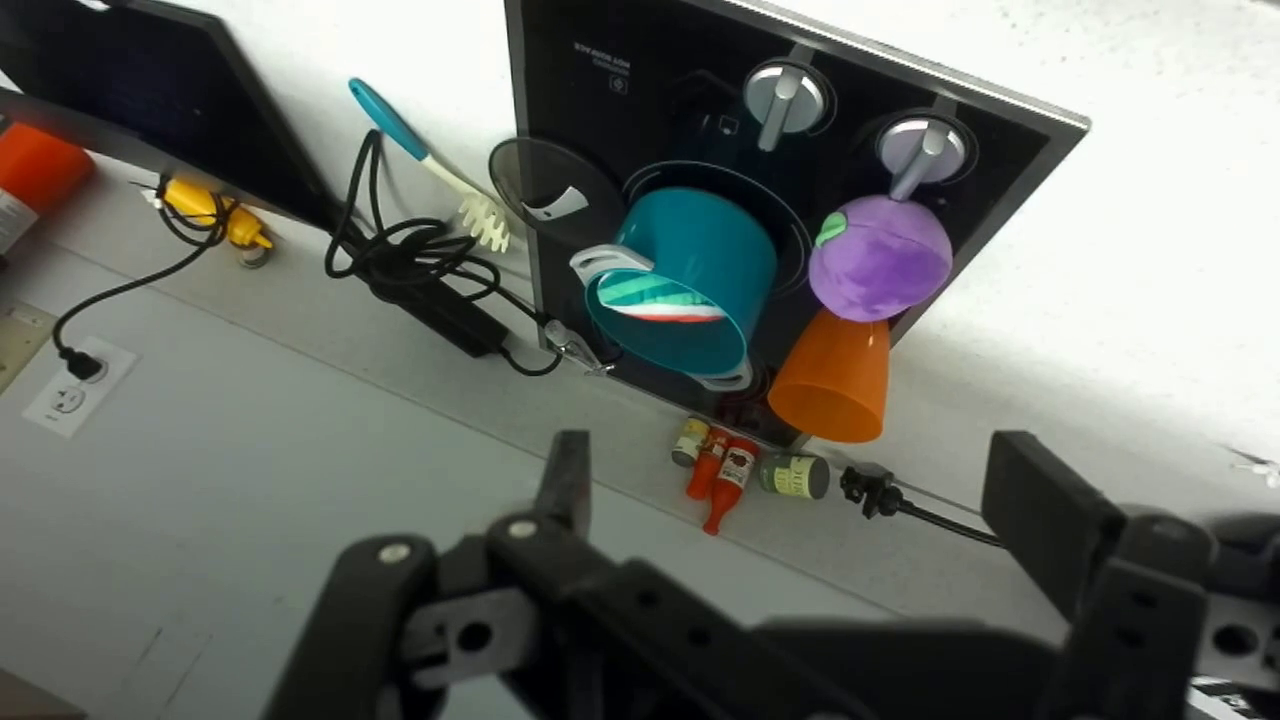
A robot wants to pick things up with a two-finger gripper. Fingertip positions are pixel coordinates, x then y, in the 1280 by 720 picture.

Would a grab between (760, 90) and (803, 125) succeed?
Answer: Yes

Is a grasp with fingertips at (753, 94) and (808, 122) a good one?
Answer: Yes

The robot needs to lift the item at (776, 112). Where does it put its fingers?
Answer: [[751, 98], [808, 122]]

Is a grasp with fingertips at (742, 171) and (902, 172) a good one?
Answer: No

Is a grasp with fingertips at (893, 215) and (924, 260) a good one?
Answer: No

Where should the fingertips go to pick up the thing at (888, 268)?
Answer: [[822, 198], [966, 276]]

